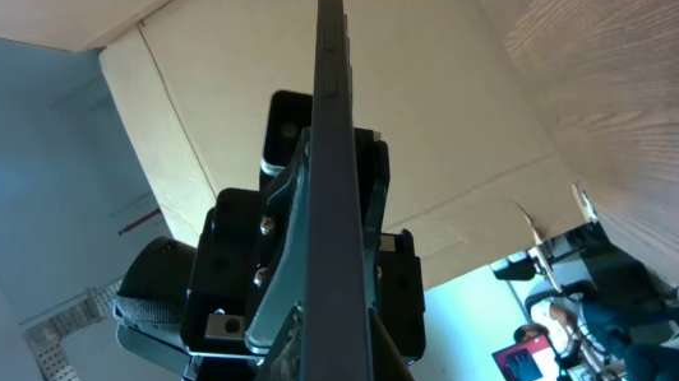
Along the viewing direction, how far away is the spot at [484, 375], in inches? 137.9 in
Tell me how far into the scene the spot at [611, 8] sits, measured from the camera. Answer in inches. 13.9 in
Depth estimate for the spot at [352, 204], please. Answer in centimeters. 7.8 cm
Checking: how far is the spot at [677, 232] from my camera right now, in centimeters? 46.1 cm
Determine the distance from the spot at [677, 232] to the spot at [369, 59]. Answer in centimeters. 56.7 cm
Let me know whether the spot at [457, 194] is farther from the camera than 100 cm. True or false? False
